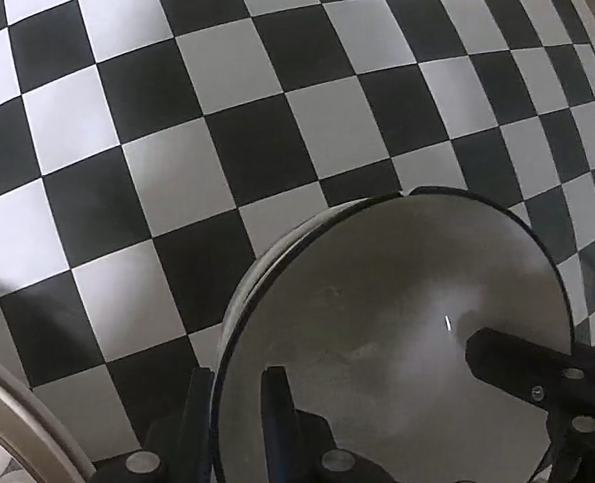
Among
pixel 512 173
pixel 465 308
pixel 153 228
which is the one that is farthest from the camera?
pixel 512 173

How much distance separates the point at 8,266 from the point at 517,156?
11.18 inches

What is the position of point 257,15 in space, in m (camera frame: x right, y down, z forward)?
(-0.017, -0.117, 0.200)

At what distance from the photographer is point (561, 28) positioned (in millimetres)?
257

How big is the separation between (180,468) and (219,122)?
0.512 feet

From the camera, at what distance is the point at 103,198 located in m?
0.179

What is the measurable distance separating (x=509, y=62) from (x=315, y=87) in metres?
0.139

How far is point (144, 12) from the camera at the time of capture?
18.6 centimetres

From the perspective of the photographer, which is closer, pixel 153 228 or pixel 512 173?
pixel 153 228

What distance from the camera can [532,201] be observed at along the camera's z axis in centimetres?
23.7

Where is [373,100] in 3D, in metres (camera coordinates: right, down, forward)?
(0.041, -0.073, 0.212)

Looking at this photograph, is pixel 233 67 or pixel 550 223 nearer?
pixel 233 67

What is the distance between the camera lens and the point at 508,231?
136 mm

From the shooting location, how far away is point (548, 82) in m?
0.247

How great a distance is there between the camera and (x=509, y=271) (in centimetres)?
14.2

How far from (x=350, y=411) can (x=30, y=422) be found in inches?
5.08

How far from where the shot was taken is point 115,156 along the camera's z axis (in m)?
0.181
